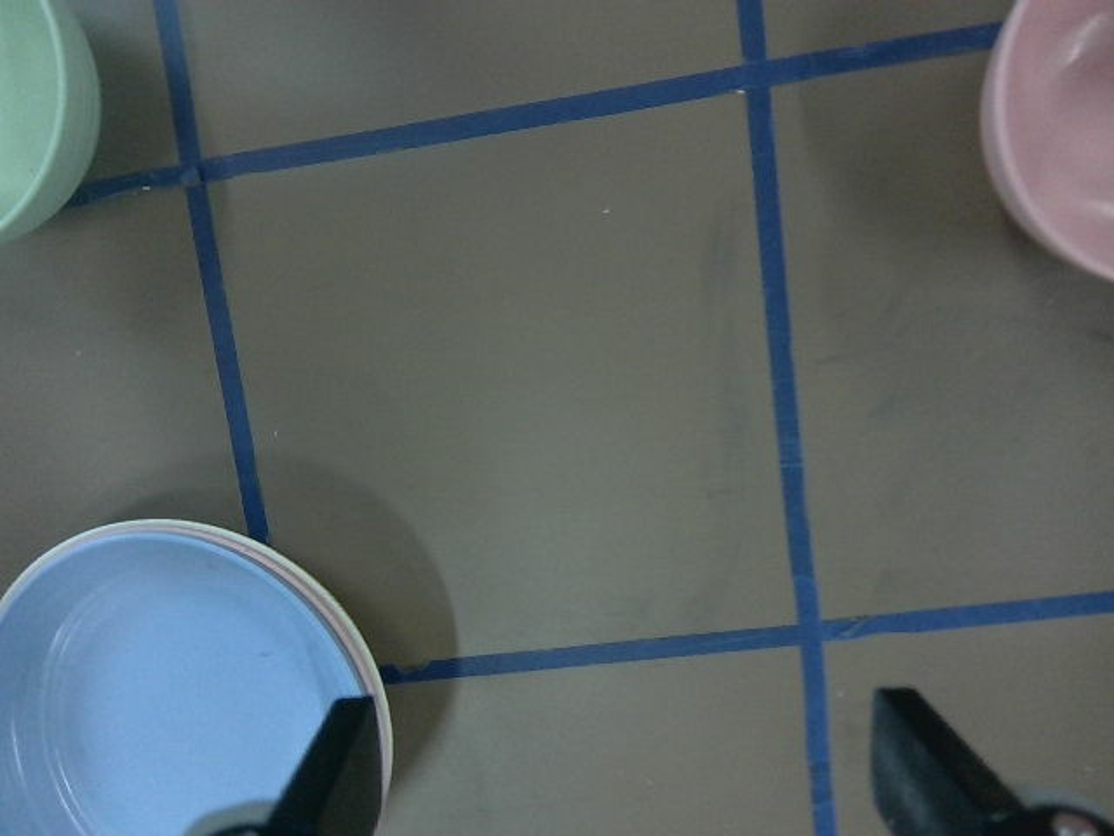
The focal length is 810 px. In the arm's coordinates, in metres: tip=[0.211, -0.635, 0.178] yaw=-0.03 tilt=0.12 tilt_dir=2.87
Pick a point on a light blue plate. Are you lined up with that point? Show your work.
Light blue plate: pixel (171, 680)
Where the gripper would land: (642, 513)
Offset right in the image ~ -0.220 m
Offset up in the image ~ -0.080 m
Image right, in the arm's axes = (cos(yaw), sin(yaw)) = (cos(-0.03), sin(-0.03)) = (1.000, -0.030)
Image up, in the arm's axes = (-sin(yaw), cos(yaw)) = (0.030, 1.000)
Move = offset right * image right + offset up * image up = -0.220 * (1.000, -0.030) + (-0.080) * (0.030, 1.000) = (-0.222, -0.073) m
Target = tip + move = (0.211, -0.635) + (-0.222, -0.073) = (-0.011, -0.708) m
Distance to move = sqrt((-0.222)**2 + (-0.073)**2) = 0.234 m
Lined up (within 0.02 m)? 0.234 >= 0.02, so no
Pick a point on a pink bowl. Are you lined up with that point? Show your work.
Pink bowl: pixel (1050, 77)
Where the gripper would land: (642, 513)
Offset right in the image ~ 0.156 m
Offset up in the image ~ 0.171 m
Image right, in the arm's axes = (cos(yaw), sin(yaw)) = (cos(-0.03), sin(-0.03)) = (1.000, -0.030)
Image up, in the arm's axes = (-sin(yaw), cos(yaw)) = (0.030, 1.000)
Move = offset right * image right + offset up * image up = 0.156 * (1.000, -0.030) + 0.171 * (0.030, 1.000) = (0.161, 0.166) m
Target = tip + move = (0.211, -0.635) + (0.161, 0.166) = (0.372, -0.469) m
Distance to move = sqrt(0.161**2 + 0.166**2) = 0.231 m
Lined up (within 0.02 m)? 0.231 >= 0.02, so no
